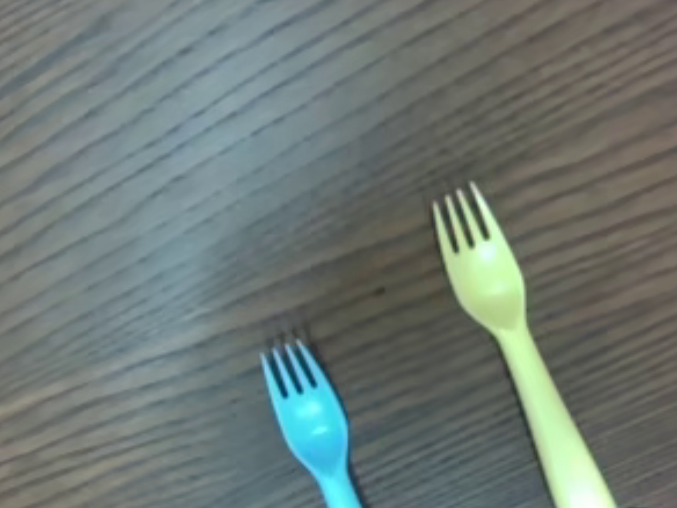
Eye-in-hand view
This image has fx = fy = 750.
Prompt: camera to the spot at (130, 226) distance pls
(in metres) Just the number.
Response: 0.290

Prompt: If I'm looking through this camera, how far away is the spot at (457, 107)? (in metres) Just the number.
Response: 0.293

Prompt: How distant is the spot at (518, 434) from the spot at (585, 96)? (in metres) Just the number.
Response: 0.132

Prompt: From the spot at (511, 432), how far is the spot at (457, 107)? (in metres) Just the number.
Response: 0.128

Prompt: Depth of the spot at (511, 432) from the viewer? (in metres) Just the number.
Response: 0.308

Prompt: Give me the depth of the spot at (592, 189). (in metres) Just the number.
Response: 0.300

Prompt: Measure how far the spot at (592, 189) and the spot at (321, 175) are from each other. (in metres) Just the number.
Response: 0.102

